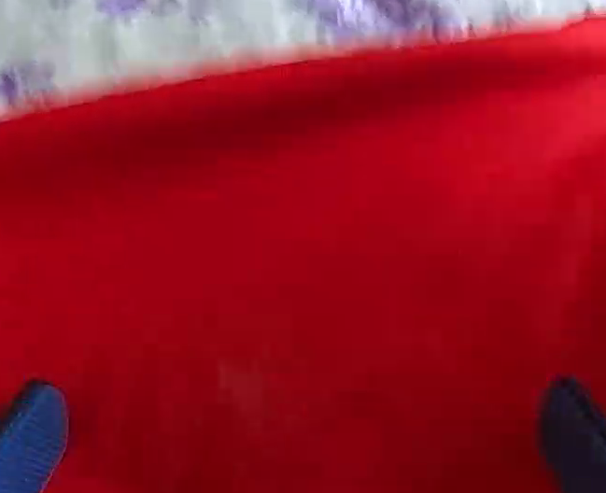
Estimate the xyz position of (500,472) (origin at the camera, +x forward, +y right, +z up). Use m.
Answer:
(0.109, 0.042, -0.048)

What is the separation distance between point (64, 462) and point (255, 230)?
0.217ft

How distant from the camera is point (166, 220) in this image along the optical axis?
12.8cm

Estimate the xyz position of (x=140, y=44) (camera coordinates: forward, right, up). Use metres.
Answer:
(0.161, -0.049, 0.061)

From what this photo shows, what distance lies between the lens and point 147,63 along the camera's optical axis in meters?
0.157

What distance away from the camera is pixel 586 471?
8.5 centimetres

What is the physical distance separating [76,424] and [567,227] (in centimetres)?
12.9

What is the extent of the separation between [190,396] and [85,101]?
0.078 metres

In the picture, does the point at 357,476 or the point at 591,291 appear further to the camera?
the point at 591,291

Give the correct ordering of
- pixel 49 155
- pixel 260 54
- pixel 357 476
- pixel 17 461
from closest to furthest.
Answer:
pixel 17 461 → pixel 357 476 → pixel 49 155 → pixel 260 54

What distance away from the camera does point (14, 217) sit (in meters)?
0.123

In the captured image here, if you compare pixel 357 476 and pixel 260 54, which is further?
pixel 260 54

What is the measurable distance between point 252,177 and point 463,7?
126 mm

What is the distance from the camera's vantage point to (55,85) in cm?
15.0

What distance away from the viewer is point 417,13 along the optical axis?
0.646ft

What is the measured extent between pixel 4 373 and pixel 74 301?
23 mm

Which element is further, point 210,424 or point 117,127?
point 117,127

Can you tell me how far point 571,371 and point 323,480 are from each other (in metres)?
0.063

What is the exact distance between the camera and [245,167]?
138 mm

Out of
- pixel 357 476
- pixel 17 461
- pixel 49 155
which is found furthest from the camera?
pixel 49 155

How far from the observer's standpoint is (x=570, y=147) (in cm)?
15.6

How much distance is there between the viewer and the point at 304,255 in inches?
5.09

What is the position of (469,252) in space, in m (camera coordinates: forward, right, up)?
(0.136, 0.040, -0.002)
